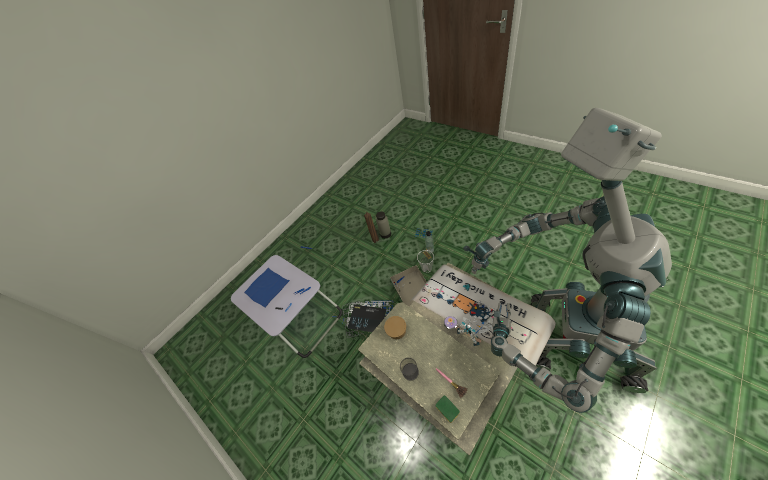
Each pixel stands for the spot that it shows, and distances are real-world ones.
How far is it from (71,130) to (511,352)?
2.292 metres

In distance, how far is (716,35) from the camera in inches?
69.43

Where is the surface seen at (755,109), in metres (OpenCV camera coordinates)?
(2.274, -0.799, 1.878)

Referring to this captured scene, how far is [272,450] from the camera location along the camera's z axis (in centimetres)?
174.9

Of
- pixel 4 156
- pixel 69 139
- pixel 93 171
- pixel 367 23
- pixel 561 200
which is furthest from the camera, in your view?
pixel 367 23

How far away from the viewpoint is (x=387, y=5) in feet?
9.122

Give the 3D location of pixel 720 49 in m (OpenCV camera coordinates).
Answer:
(1.965, -1.112, 1.792)

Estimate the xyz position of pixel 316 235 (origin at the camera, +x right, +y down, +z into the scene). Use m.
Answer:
(-0.597, -0.040, 2.716)

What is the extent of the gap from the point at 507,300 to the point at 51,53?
97.43 inches

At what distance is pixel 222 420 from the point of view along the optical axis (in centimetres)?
189.9

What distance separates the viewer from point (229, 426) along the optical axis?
1.870 meters

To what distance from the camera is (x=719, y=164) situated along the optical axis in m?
2.175

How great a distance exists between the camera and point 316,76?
2478 mm

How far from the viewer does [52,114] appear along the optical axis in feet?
4.695

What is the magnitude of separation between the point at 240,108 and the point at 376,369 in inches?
74.91

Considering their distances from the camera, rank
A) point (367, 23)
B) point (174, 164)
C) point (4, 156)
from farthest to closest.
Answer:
point (367, 23) → point (174, 164) → point (4, 156)

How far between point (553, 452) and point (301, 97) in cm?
280.7

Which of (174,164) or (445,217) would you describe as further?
(445,217)

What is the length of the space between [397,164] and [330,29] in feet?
4.146

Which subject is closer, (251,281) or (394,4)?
(251,281)

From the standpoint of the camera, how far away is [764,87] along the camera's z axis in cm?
179.4

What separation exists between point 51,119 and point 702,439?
3413mm

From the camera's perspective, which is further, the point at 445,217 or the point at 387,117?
the point at 387,117
